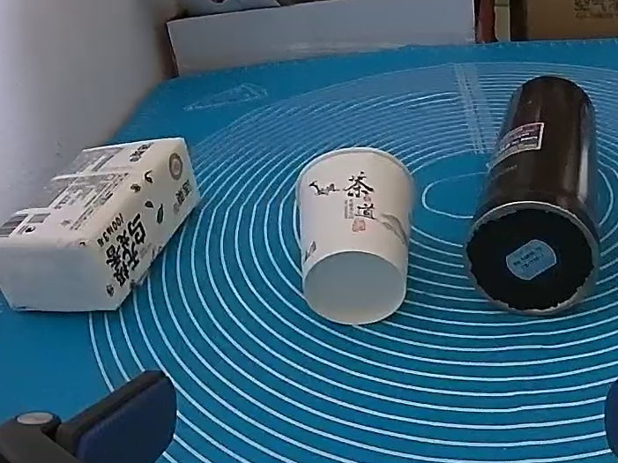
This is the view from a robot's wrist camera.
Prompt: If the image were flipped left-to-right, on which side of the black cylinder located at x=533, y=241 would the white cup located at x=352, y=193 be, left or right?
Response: Right.

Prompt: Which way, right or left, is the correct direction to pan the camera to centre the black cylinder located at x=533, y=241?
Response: Right.

